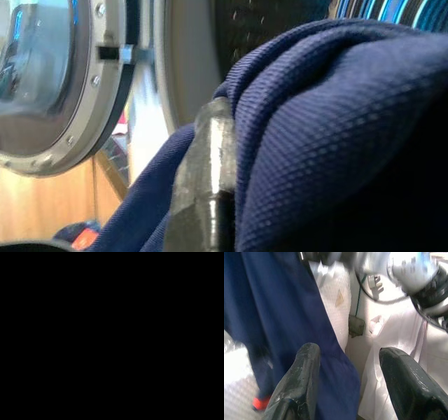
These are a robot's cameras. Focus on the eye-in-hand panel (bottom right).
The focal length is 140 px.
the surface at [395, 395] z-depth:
7.7 cm
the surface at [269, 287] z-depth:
16.4 cm
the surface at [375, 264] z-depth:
18.6 cm
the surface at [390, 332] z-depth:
40.9 cm
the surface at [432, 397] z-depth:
5.5 cm
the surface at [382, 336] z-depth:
43.3 cm
